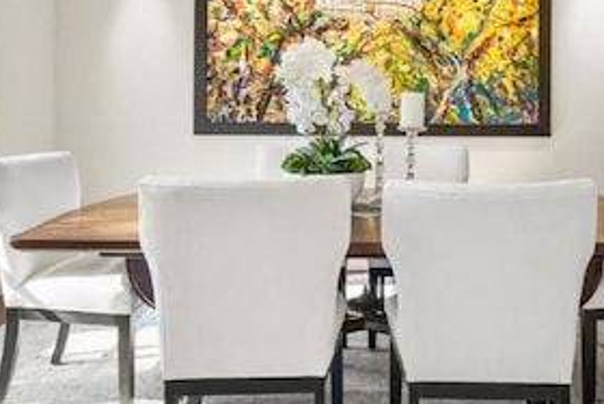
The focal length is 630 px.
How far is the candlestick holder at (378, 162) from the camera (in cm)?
246.5
